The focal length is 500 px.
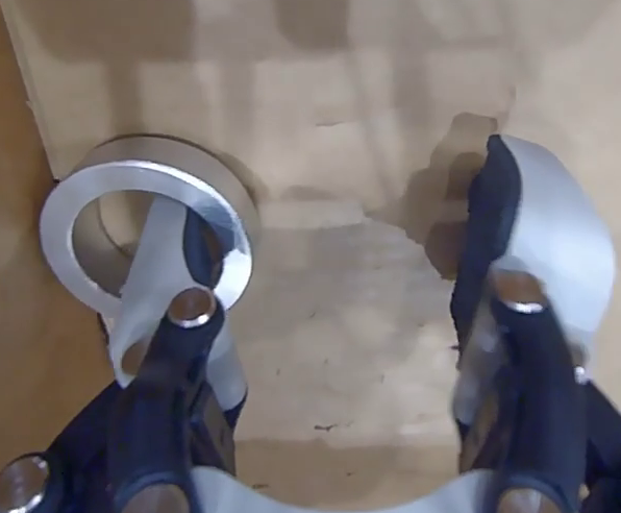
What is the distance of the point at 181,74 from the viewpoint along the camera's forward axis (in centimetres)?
10.7

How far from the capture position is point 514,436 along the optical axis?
67 mm

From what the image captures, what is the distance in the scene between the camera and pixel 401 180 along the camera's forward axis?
0.12 metres

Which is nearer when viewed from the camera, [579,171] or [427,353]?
[579,171]

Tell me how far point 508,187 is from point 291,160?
5.0 cm

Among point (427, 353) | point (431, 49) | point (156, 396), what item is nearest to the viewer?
point (156, 396)

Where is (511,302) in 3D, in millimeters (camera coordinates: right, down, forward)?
(32, 8, 80)

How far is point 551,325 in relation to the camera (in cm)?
7.8

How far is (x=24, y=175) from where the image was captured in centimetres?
12.5

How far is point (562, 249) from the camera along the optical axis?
0.09 metres

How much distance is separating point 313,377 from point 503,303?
9.0 cm

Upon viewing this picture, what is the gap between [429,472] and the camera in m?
0.19

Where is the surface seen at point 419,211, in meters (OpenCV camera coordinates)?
(0.026, -0.011, 0.124)

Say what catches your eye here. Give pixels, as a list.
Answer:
- small white tape ring [78,215]

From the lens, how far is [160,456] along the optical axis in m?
0.07

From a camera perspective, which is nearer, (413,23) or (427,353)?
(413,23)

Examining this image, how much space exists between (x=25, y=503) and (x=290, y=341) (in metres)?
0.08
